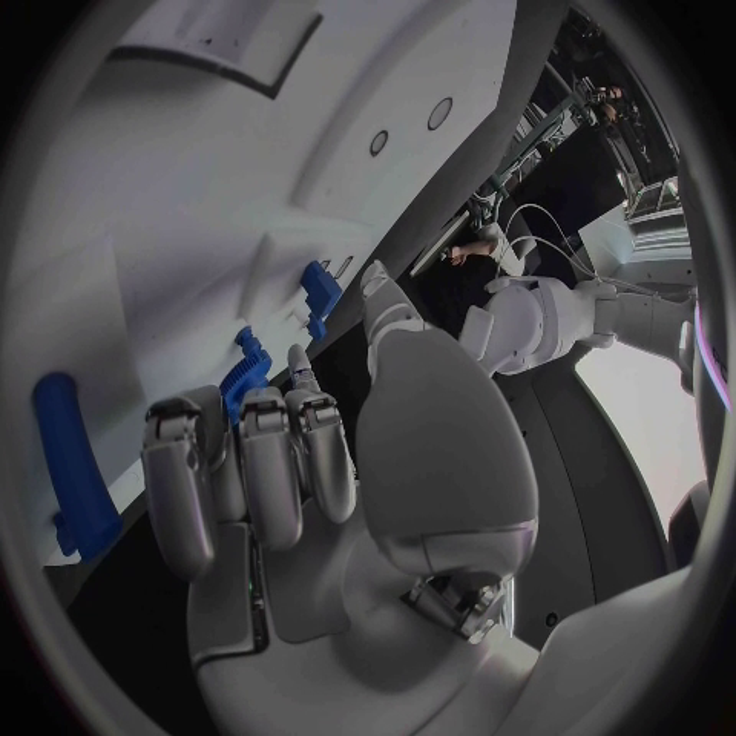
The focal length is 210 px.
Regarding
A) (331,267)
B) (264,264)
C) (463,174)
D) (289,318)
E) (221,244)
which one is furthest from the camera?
(463,174)

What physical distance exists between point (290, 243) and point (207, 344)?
2.71 inches

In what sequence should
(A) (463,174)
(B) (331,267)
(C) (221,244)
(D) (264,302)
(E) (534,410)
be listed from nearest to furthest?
(C) (221,244)
(D) (264,302)
(B) (331,267)
(A) (463,174)
(E) (534,410)

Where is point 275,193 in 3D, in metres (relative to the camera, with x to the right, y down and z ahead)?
(-0.037, -0.058, 0.070)

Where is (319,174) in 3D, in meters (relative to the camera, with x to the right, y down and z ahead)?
(-0.018, -0.067, 0.073)

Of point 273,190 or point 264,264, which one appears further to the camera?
point 264,264

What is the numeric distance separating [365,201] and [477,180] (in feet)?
1.400

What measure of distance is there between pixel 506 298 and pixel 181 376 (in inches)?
12.17

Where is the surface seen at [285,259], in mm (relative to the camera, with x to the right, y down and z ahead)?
(-42, -47, 101)

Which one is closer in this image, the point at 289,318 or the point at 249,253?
the point at 249,253

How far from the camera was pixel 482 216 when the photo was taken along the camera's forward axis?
101.2 centimetres

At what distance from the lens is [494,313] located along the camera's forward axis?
213mm

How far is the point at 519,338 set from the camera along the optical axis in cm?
19.8

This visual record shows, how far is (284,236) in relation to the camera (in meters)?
0.091

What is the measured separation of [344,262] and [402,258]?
0.310 meters

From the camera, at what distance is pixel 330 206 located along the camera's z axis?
0.094 meters

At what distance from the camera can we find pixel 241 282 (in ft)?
0.309

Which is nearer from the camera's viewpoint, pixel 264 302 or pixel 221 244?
pixel 221 244

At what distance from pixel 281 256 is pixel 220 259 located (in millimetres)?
33

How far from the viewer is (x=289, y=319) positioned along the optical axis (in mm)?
188

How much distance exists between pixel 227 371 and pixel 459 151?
305 millimetres

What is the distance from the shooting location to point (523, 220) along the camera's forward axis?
90.3cm

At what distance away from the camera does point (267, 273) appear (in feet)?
0.318
